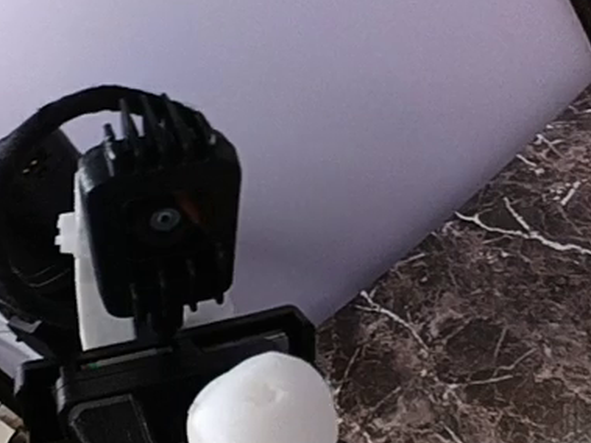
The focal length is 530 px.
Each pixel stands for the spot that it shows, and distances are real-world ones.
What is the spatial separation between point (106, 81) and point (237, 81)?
153mm

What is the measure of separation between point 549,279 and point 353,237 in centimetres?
27.9

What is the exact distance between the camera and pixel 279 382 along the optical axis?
7.0 cm

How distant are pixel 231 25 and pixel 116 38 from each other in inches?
5.25

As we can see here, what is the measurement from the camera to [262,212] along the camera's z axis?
669mm

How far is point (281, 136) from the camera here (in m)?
0.641

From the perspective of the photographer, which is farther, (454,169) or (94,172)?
(454,169)

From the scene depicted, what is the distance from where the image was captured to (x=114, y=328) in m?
0.164

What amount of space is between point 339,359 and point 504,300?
0.209 m

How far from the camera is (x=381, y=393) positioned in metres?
0.542

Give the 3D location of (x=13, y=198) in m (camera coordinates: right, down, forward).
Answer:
(-0.107, -0.008, 0.183)

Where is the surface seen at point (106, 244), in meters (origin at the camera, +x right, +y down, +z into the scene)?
(-0.043, 0.005, 0.117)

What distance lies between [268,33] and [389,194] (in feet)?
0.853

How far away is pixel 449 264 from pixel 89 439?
54.7 cm

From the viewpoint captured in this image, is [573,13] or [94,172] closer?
[94,172]

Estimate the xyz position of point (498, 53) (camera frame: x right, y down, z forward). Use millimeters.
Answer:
(279, -224, 671)

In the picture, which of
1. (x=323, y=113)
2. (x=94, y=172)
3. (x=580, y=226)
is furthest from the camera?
(x=323, y=113)

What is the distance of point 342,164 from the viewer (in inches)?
26.40

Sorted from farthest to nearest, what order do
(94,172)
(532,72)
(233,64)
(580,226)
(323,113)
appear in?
(532,72)
(323,113)
(233,64)
(580,226)
(94,172)

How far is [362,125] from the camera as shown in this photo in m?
0.660

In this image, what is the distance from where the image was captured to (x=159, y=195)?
0.114 meters

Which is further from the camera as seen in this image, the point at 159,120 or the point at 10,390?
the point at 10,390

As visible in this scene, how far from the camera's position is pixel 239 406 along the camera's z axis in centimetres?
6.7
